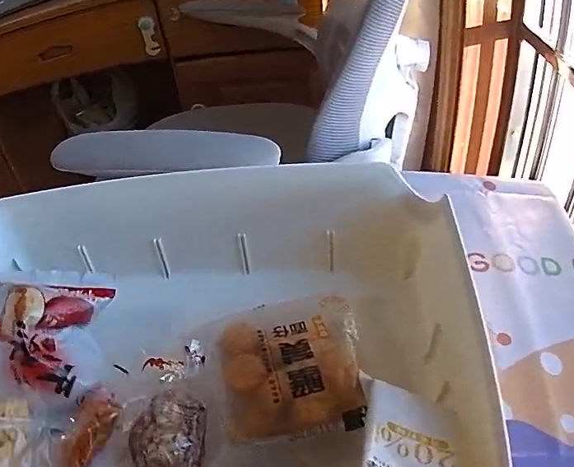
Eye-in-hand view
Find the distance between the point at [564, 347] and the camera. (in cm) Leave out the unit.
29.9
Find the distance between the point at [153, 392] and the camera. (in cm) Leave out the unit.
26.7
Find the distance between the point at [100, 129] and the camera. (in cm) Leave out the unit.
141.0
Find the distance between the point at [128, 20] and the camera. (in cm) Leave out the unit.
94.5
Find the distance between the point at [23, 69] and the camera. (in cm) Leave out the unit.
100.1
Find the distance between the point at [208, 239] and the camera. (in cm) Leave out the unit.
34.1
